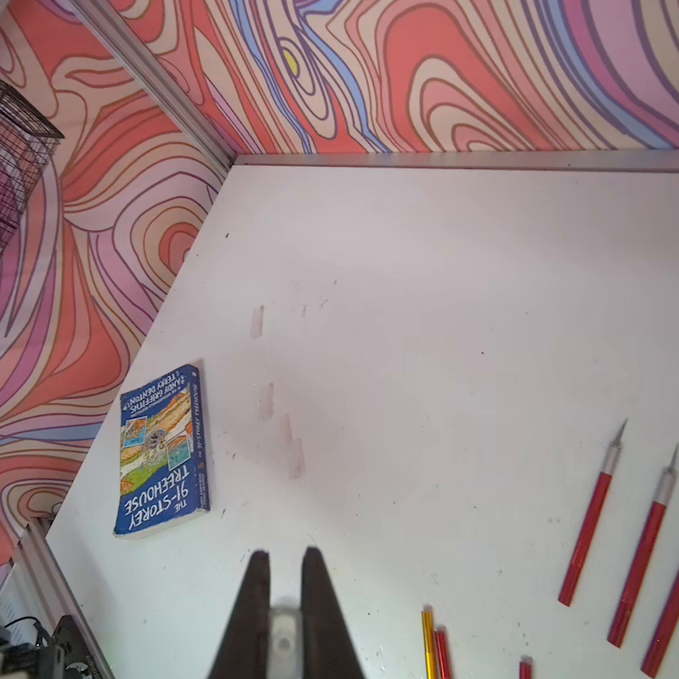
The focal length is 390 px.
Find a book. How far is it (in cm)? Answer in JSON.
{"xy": [164, 476], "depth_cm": 52.2}
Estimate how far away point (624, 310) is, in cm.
33.2
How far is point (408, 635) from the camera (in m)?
0.34
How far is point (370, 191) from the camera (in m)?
0.54
